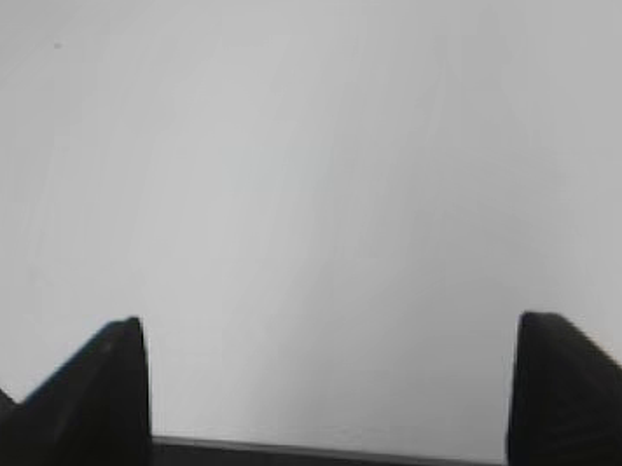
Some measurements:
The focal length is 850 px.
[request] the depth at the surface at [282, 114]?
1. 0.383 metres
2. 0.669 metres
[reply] 1.
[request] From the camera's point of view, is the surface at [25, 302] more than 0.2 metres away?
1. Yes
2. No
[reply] 1.
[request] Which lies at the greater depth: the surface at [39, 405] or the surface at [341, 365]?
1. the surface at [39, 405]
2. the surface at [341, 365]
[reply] 2.
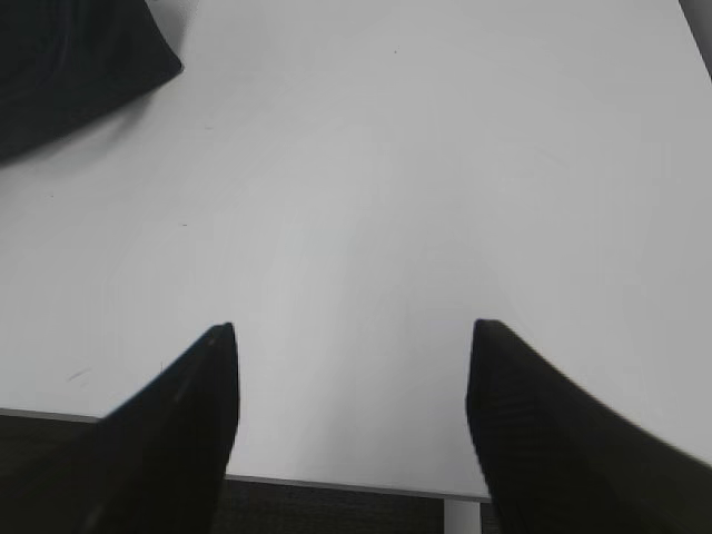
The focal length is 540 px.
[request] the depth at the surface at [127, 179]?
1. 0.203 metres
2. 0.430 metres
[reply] 2.
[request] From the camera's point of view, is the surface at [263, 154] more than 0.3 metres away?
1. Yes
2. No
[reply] 1.
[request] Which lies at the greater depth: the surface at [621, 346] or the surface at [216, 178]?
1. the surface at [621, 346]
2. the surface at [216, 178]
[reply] 2.
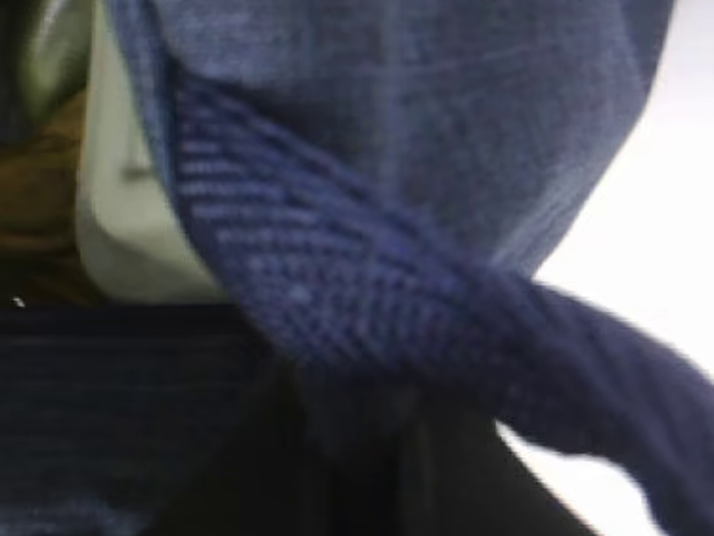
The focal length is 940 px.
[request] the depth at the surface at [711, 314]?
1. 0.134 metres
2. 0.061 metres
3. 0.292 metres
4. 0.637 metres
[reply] 3.
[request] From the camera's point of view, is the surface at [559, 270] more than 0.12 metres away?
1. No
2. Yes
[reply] 2.
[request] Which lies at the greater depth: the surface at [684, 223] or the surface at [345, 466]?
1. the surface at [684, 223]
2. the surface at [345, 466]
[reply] 1.
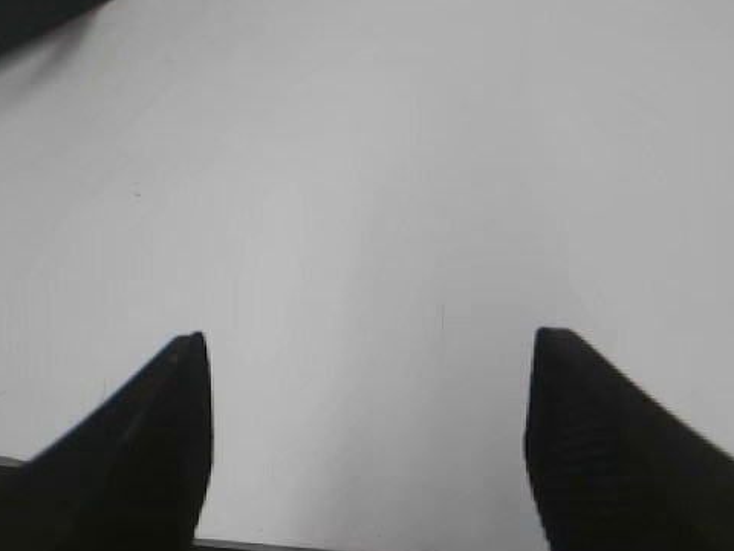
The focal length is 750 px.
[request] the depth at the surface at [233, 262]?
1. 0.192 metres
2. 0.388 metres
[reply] 2.
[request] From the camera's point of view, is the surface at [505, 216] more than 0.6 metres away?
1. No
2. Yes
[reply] 1.
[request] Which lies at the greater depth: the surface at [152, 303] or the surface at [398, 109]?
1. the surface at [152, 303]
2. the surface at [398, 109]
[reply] 2.
